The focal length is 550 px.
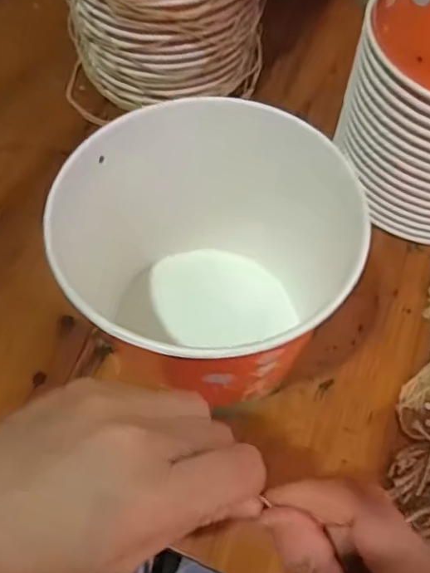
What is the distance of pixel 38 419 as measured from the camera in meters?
0.196

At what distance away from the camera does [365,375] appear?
38.2 cm

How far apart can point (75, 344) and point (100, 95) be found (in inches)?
10.46

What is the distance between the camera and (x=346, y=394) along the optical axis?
0.375m

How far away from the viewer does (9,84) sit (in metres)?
0.512

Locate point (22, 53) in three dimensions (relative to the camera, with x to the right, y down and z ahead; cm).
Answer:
(-18.5, -22.2, 53.1)

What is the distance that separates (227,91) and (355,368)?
281mm

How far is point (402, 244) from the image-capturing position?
0.445m

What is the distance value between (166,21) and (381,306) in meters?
0.277

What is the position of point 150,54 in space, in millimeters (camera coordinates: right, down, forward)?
(-54, -192, 466)

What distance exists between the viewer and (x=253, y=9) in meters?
0.482

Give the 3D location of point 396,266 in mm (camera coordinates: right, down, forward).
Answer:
(140, -14, 433)

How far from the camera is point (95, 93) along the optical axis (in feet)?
1.746

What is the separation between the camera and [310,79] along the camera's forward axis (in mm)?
547

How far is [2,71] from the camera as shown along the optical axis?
516mm
